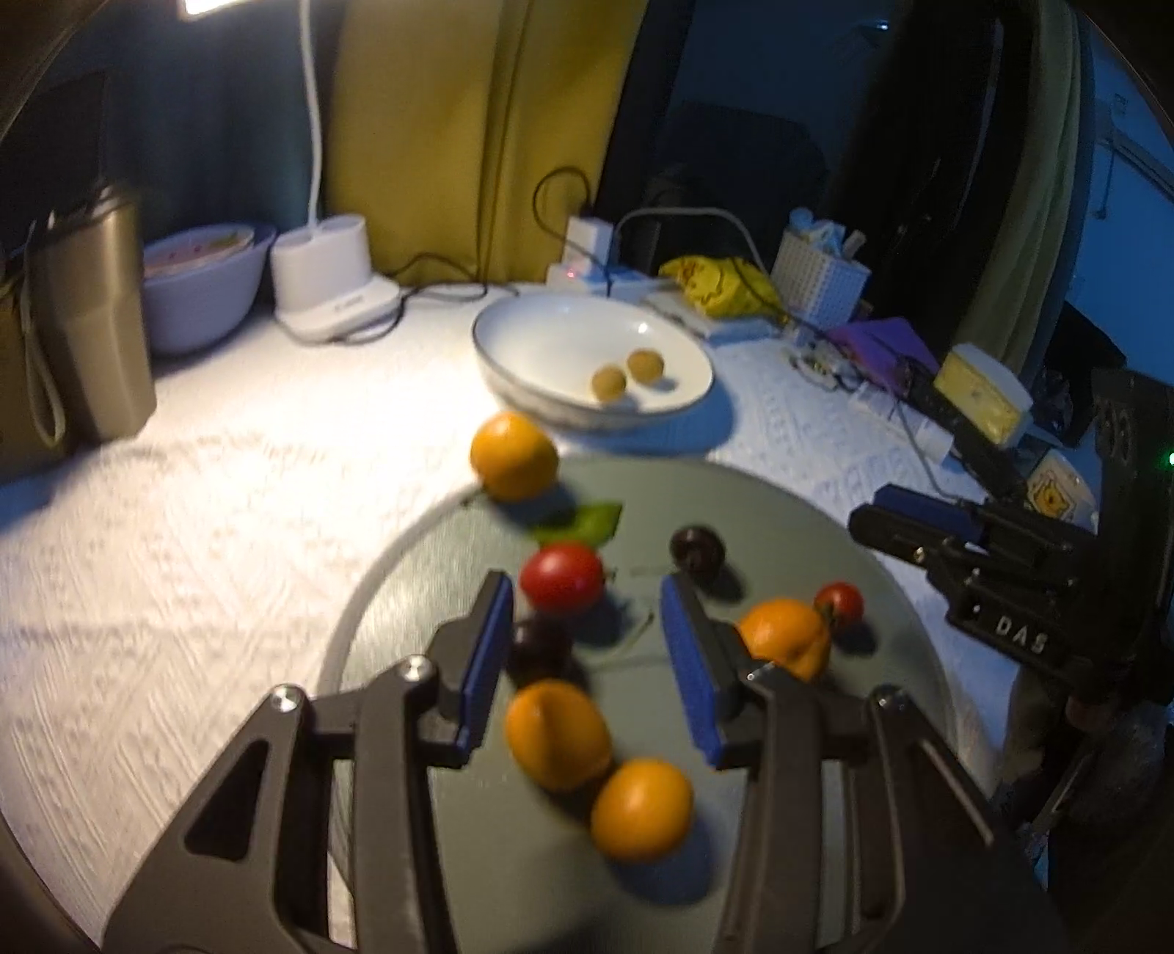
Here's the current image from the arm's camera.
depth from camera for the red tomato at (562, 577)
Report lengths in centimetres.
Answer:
About 17.0cm
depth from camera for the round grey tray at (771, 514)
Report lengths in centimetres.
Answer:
About 25.7cm
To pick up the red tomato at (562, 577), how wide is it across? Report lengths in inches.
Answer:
About 1.3in
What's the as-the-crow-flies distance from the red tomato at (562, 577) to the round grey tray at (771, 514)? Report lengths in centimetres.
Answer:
About 15.1cm
